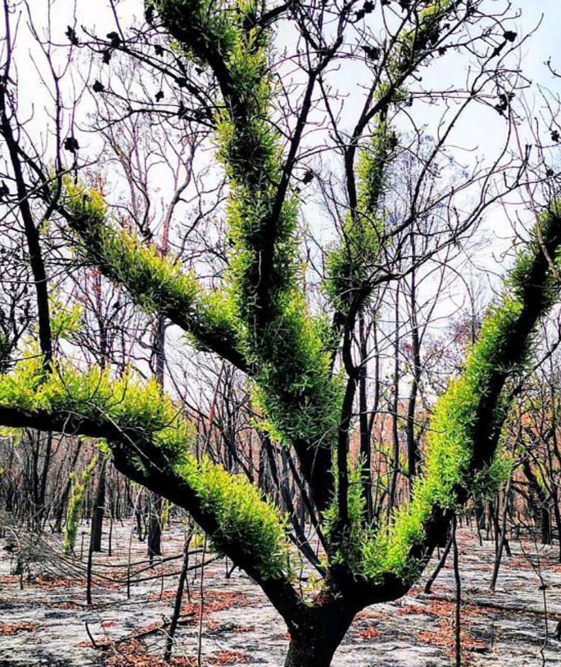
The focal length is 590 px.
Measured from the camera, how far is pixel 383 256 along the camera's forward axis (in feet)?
15.0

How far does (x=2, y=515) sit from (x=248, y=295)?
114 inches

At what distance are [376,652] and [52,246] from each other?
4732 mm

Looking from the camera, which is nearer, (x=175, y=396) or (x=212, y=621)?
(x=212, y=621)

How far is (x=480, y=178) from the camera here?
2.62m

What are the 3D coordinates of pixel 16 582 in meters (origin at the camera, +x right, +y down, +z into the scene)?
(-4.23, 4.00, 9.47)

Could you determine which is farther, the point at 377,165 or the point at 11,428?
the point at 377,165

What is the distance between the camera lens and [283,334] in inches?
150

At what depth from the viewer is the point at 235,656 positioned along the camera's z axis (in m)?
5.40

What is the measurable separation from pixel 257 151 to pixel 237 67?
0.50m

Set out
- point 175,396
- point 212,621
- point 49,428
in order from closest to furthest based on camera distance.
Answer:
point 49,428 → point 212,621 → point 175,396

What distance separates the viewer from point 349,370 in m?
3.20

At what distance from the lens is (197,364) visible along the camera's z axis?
7.00 meters

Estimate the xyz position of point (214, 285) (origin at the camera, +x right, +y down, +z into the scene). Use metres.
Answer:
(-0.63, -0.45, 5.75)

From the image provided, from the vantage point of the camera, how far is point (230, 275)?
154 inches

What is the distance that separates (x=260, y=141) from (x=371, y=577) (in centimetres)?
288

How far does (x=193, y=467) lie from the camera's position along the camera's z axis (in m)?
3.91

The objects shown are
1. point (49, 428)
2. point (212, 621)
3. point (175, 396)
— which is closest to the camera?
point (49, 428)

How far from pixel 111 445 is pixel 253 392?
98 cm

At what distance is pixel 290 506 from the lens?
541 centimetres

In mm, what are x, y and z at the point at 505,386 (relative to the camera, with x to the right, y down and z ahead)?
(1494, 356, 3888)

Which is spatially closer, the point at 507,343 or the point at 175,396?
the point at 507,343

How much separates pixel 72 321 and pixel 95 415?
3.89 ft
